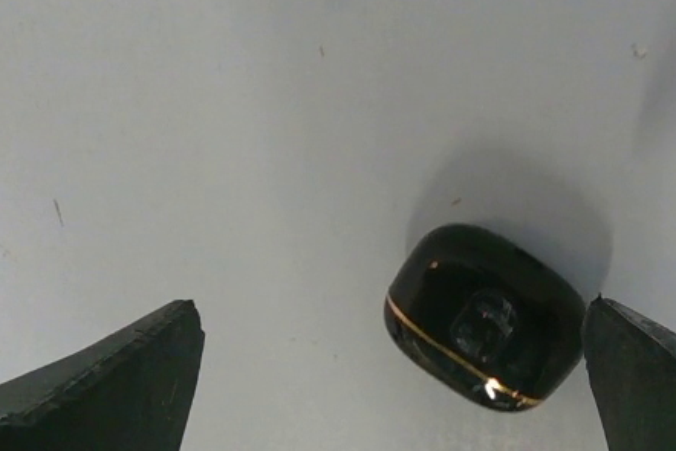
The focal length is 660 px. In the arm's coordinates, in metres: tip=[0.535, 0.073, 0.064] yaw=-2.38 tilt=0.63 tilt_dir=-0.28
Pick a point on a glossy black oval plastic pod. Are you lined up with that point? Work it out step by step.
Glossy black oval plastic pod: at (485, 314)
Spot straight below the gripper: (429, 267)
Offset right in the image ~ 0.016 m
Offset up in the image ~ -0.010 m
Image right, in the arm's axes = (cos(yaw), sin(yaw)) = (cos(-2.38), sin(-2.38)) = (-0.724, -0.690)
Image up, in the arm's axes = (-sin(yaw), cos(yaw)) = (0.690, -0.724)
Move = offset right * image right + offset up * image up = 0.016 * (-0.724, -0.690) + (-0.010) * (0.690, -0.724) = (-0.018, -0.004) m
Target = tip + move = (0.535, 0.073) + (-0.018, -0.004) = (0.517, 0.069) m
Length of the move = sqrt((-0.018)**2 + (-0.004)**2) = 0.018 m
Lined up (within 0.02 m)? 0.018 < 0.02, so yes
